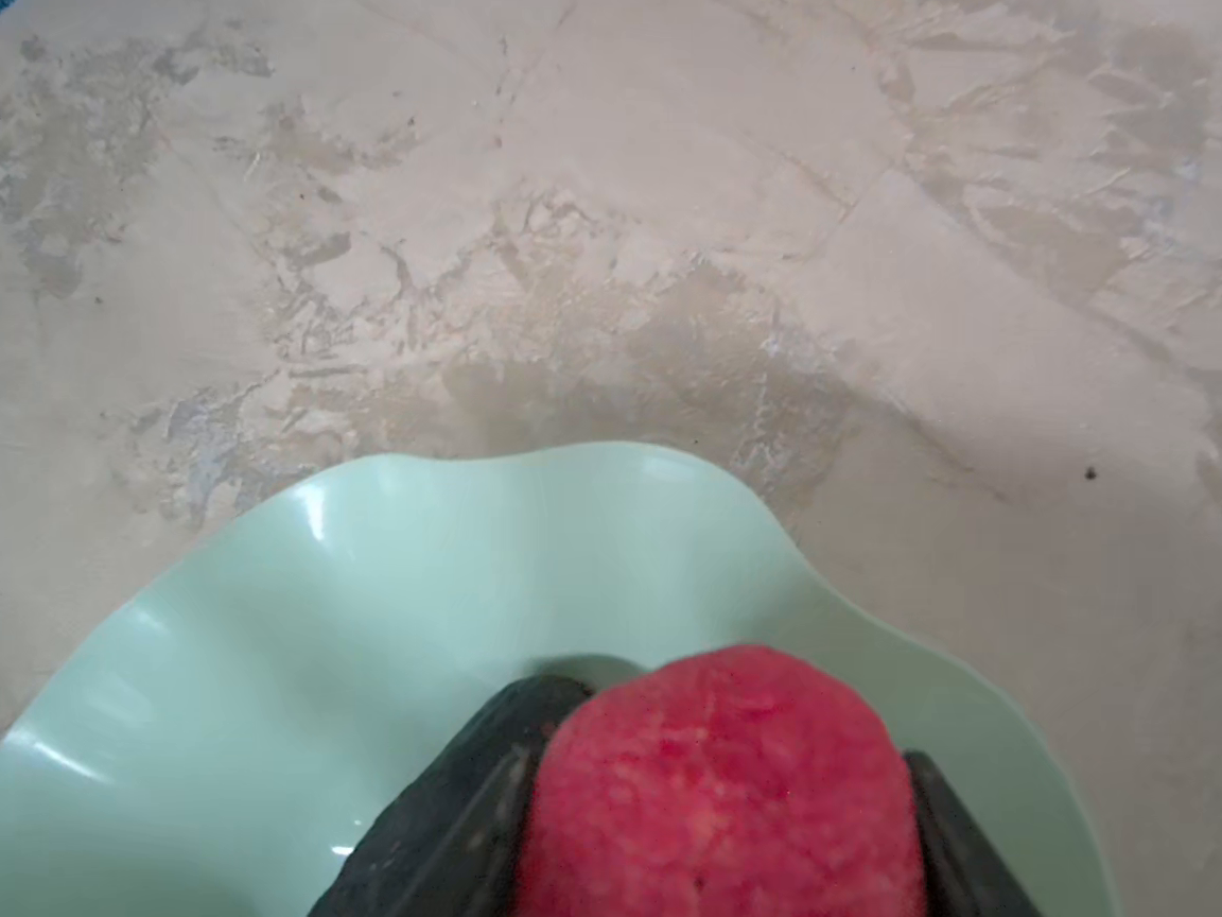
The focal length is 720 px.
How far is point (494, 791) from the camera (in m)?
0.085
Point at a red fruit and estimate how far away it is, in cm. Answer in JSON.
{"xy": [717, 872], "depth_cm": 6.8}
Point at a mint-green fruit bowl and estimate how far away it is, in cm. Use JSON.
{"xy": [166, 811], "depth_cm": 15.8}
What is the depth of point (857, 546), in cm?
19.3
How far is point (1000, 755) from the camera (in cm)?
11.8
